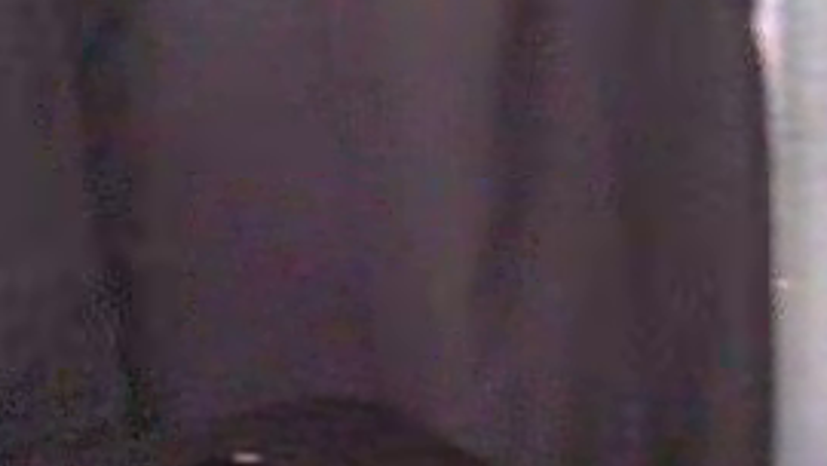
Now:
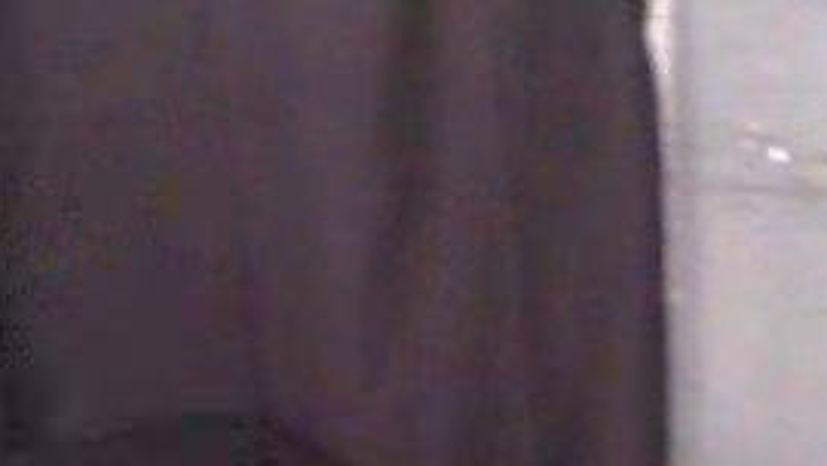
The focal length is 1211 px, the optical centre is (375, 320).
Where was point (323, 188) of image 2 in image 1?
[435, 178]
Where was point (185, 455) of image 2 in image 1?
[304, 437]
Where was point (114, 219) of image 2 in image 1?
[235, 209]
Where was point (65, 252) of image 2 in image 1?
[189, 242]
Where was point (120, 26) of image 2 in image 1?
[243, 23]
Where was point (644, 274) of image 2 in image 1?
[752, 260]
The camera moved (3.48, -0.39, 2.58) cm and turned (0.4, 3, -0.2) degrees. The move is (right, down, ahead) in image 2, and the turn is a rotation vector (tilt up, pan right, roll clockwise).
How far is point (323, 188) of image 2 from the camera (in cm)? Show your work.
Same point in image 1: (435, 178)
Lens distortion: small
Corrected for the turn = (435, 178) rotated by (-0.4, -3, 0.2) degrees = (372, 187)
Shift in x = 372 − 323 = 49 px
Pixels from centre = 372 − 375 = -3 px
Depth = (focal length × move right − pixels from centre × move ahead) / shift = (1211 × 3.48 − (-3) × 2.58) / 49 = (4214.28 − (-7.74)) / 49 = 4222.02 / 49 = 86.2 cm
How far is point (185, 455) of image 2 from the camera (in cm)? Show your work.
Same point in image 1: (304, 437)
Lens distortion: small
Corrected for the turn = (304, 437) rotated by (-0.4, -3, 0.2) degrees = (240, 446)
Shift in x = 240 − 185 = 55 px
Pixels from centre = 240 − 375 = -135 px
Depth = (focal length × move right − pixels from centre × move ahead) / shift = (1211 × 3.48 − (-135) × 2.58) / 55 = (4214.28 − (-348.3)) / 55 = 4562.58 / 55 = 83.0 cm
